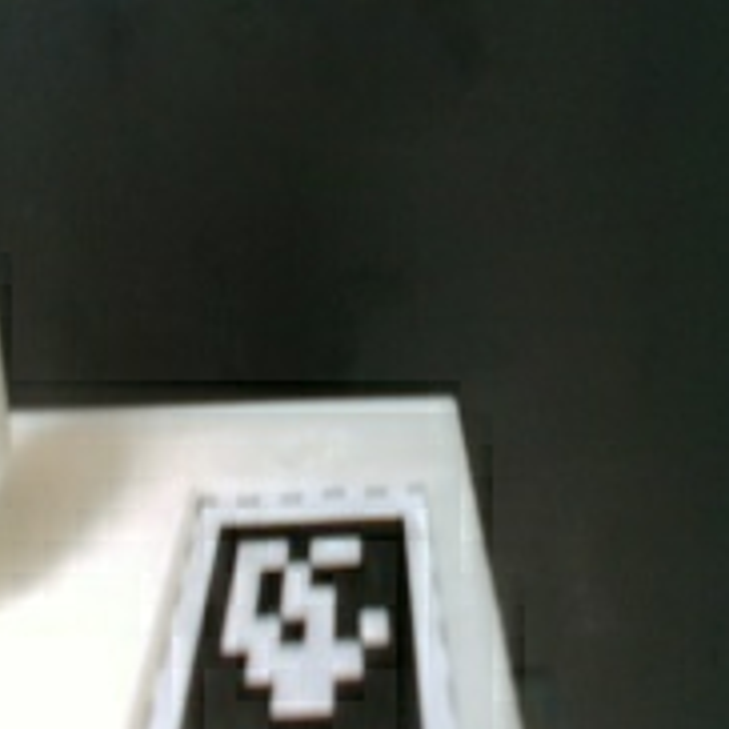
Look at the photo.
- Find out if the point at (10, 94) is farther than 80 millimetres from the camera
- yes
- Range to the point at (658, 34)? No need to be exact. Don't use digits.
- one hundred twenty-three millimetres
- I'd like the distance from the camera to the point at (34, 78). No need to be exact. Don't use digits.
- one hundred twenty-three millimetres
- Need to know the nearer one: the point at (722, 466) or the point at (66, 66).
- the point at (66, 66)
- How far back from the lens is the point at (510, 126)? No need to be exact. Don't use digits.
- one hundred twenty-six millimetres
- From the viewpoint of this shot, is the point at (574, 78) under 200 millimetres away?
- yes
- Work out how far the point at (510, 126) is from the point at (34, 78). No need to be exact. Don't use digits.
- ninety-three millimetres
